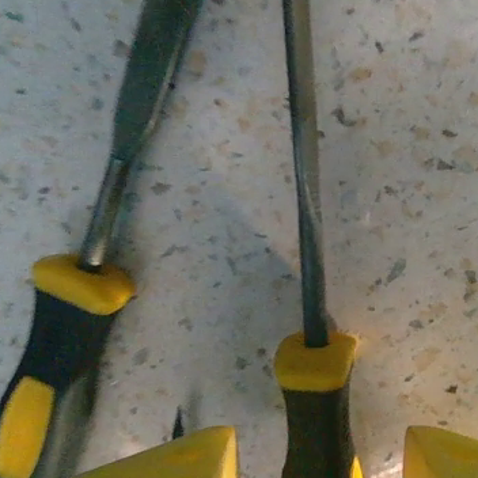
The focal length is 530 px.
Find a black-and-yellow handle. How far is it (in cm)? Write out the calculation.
Pixel: (46, 403)
Edge pixels: (9, 382), (92, 404)
Apparent size = sqrt((92 - 9)^2 + (404 - 382)^2) = 86 px
Physical size ≈ 1.5 cm
Depth = focal length * physical size / apparent size = 530 * 1.5 / 86 = 9.2 cm
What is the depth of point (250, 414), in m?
0.102
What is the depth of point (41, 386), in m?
0.096
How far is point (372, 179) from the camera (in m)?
0.088
